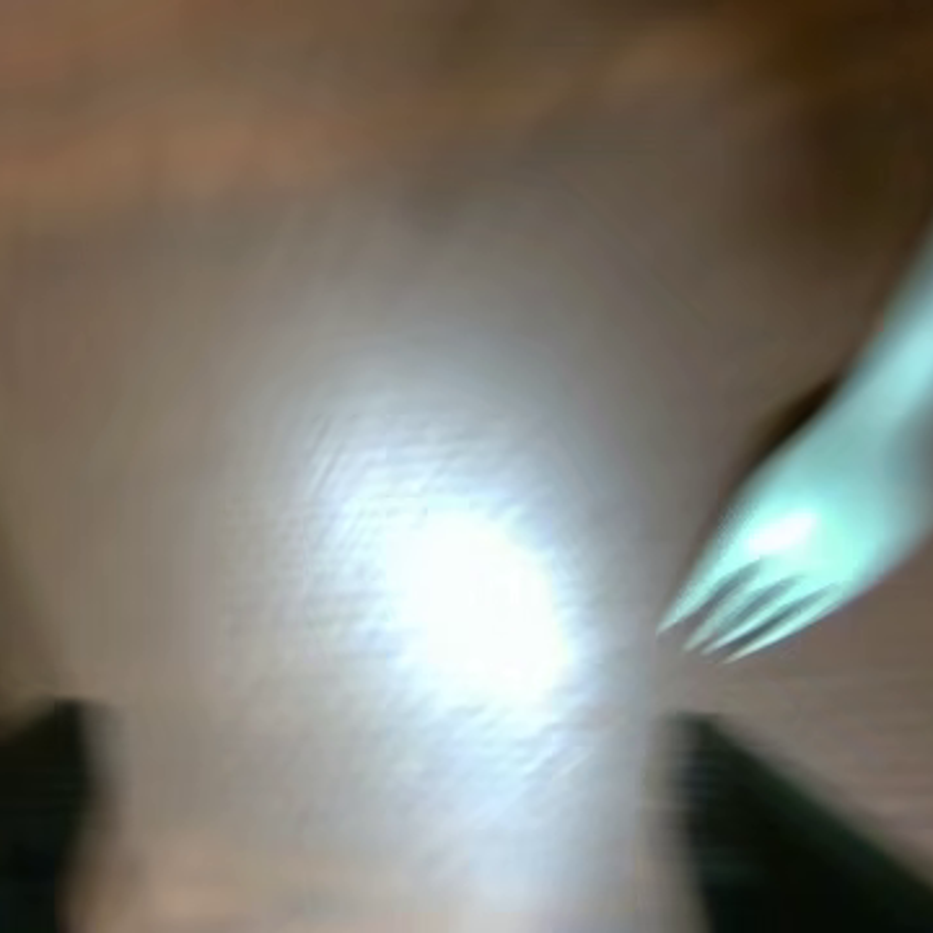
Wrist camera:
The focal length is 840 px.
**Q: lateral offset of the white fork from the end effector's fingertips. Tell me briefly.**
3.3in right, roughly.

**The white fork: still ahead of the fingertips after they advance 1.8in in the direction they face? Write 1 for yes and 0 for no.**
1

